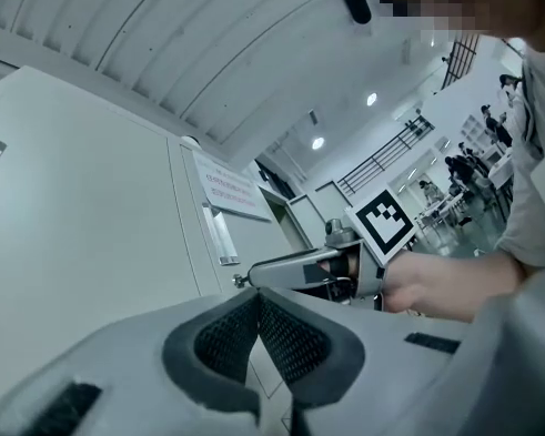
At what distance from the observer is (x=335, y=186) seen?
2.565ft

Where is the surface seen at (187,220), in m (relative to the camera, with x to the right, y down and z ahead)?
(-0.112, 0.004, 0.203)

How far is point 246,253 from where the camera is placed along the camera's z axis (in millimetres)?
275

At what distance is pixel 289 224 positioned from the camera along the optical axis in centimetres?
76.9

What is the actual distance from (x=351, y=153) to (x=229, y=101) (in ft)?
20.70

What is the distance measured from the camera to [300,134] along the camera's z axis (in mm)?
5051

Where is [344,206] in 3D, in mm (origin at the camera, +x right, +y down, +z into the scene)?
(328, -48, 738)

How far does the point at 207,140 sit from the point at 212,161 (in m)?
1.21

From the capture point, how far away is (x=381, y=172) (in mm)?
5692

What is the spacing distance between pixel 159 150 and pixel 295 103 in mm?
1426

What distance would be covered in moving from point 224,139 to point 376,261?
1698mm

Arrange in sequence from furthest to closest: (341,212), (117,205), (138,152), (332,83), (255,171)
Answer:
(255,171) → (332,83) → (341,212) → (138,152) → (117,205)

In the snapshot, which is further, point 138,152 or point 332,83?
point 332,83

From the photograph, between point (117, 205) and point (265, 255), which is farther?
point (265, 255)

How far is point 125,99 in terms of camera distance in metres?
0.68

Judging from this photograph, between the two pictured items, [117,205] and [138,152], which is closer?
[117,205]

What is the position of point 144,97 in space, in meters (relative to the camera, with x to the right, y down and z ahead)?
(-0.907, -0.871, 0.828)

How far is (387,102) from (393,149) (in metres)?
1.88

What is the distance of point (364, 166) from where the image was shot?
601.0 centimetres

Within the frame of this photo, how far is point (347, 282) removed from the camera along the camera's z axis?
185 millimetres

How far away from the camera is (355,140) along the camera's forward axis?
609.6cm

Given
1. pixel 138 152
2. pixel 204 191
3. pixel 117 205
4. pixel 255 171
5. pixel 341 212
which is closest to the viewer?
pixel 117 205

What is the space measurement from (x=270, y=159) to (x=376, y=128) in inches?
186.19
